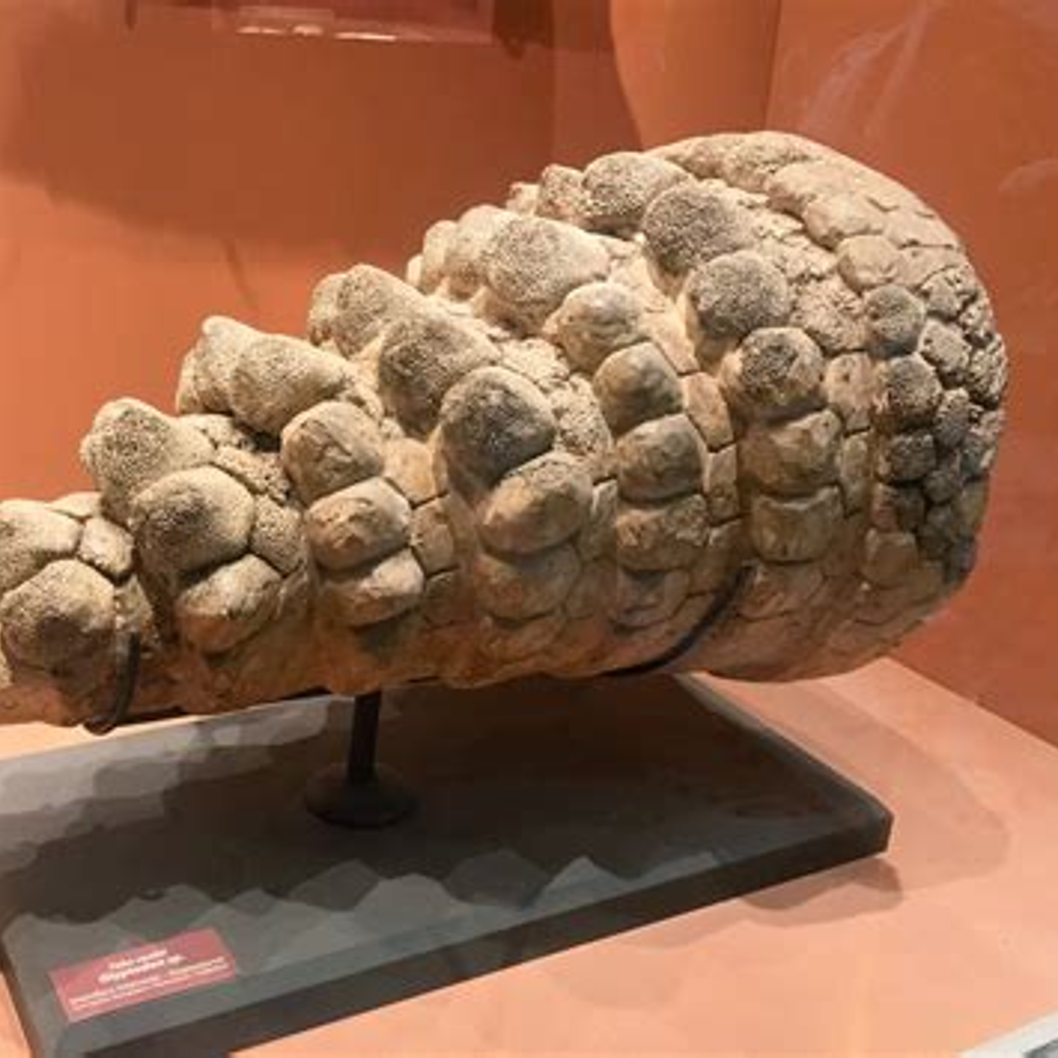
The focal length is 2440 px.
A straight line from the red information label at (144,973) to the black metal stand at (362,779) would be 0.23 metres long.
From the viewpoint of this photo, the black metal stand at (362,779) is 1.59 metres away.
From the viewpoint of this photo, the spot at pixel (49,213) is 1.73 metres away.
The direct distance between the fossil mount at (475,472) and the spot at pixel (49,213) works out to 0.49 metres.
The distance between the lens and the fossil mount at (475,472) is 1.38 metres.
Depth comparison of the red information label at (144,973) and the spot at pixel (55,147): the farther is the spot at pixel (55,147).
